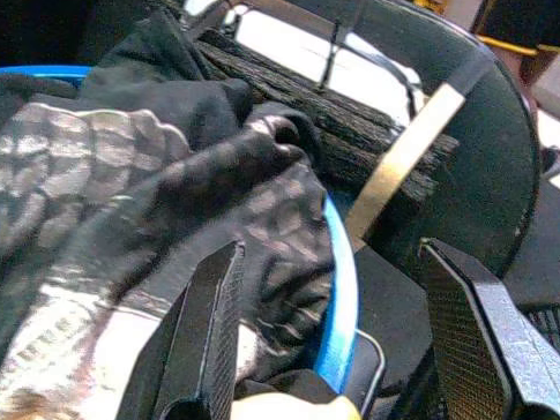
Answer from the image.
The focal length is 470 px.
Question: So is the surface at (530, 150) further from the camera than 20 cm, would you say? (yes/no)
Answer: yes

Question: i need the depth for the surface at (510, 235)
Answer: 35 cm

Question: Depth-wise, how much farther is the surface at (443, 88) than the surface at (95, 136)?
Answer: 14 cm

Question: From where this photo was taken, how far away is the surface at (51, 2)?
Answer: 41 cm

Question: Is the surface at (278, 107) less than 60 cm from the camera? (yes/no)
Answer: yes

